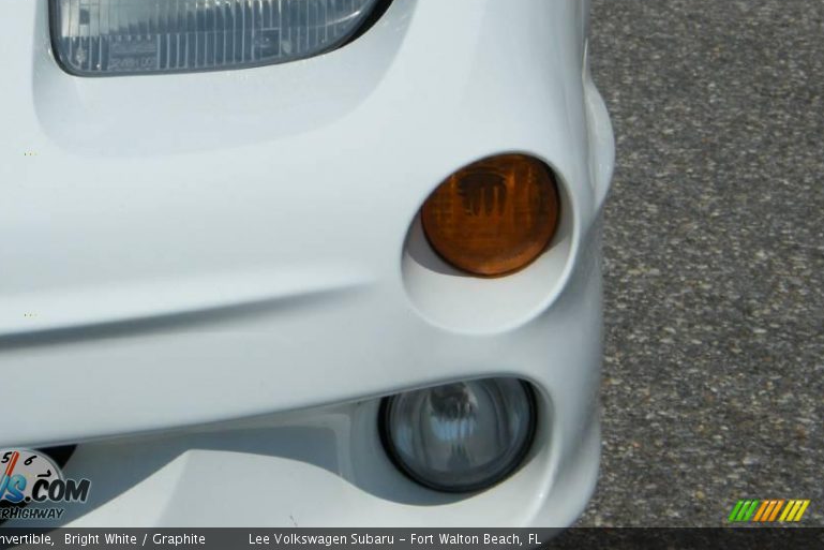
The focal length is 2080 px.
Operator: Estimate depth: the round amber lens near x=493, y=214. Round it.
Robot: 48 in
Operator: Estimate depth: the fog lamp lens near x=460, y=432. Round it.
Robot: 50 in
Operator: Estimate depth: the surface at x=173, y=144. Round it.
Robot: 48 in
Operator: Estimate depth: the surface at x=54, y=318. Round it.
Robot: 46 in
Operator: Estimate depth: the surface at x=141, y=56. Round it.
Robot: 51 in
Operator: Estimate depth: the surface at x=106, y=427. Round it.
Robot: 47 in
